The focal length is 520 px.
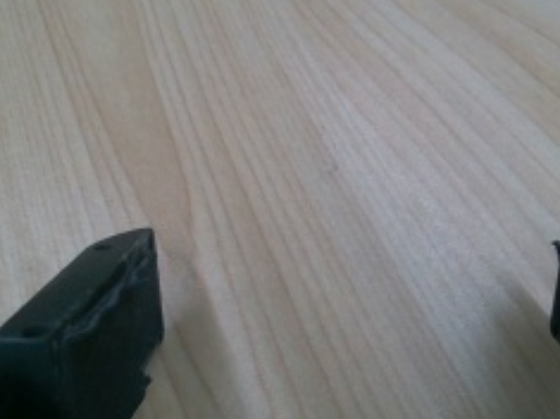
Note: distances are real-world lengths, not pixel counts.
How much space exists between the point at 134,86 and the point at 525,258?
103 mm

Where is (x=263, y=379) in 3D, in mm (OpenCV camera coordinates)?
(-3, 32, 96)

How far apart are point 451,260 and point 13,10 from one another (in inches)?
5.53

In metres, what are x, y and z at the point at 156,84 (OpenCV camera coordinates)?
(-0.032, -0.032, 0.136)

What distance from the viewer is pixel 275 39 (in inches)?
5.61

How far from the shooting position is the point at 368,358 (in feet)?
0.318

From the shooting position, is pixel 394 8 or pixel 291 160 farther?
pixel 394 8

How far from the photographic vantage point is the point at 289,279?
0.349 feet

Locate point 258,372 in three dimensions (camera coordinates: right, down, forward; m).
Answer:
(-0.004, 0.031, 0.097)

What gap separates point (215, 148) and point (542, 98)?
0.082 meters

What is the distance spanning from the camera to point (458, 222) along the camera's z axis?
0.362 ft

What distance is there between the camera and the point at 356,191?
0.116 m

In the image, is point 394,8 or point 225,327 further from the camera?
point 394,8

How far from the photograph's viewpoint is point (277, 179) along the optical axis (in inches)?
4.69

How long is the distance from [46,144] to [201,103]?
3.8cm

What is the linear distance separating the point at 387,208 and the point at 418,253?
0.012 metres

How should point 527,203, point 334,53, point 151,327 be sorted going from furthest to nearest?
point 334,53
point 527,203
point 151,327

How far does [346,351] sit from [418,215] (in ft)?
0.112

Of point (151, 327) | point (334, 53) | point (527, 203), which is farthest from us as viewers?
point (334, 53)

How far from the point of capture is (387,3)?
0.148 meters

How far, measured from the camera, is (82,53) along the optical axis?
0.144 m

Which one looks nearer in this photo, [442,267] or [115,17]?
[442,267]

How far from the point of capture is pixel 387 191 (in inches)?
4.54
